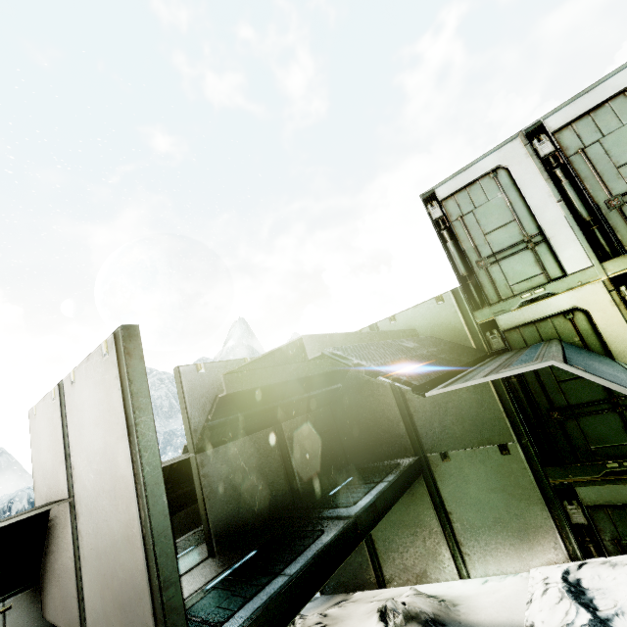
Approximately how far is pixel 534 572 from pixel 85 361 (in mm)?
6890

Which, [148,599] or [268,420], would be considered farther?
[268,420]

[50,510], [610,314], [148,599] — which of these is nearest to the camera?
[148,599]

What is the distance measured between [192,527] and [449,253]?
6.96 m

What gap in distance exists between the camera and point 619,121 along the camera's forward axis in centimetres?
441

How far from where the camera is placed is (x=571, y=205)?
4.73m

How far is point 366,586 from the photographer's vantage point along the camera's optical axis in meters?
6.63

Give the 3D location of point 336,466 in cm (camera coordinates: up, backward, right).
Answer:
(-326, -667, 49)

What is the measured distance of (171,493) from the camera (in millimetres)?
5473

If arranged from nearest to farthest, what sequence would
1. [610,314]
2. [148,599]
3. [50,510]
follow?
1. [148,599]
2. [50,510]
3. [610,314]

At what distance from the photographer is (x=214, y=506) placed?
14.8 ft

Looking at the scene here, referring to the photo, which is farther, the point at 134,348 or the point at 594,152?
the point at 594,152

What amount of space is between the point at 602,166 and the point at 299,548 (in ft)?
21.7

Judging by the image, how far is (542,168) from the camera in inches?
194

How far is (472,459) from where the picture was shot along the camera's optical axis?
5.45 meters

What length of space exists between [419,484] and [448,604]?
5.56 feet

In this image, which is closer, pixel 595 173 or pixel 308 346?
pixel 308 346

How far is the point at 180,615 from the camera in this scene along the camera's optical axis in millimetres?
2281

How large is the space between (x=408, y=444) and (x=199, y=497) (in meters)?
3.87

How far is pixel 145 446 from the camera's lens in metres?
2.54

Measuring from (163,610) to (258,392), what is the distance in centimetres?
279

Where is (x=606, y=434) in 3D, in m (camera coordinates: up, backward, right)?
(-1.71, -4.43, 4.15)

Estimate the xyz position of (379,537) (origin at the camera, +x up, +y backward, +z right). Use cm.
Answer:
(-462, -648, 137)
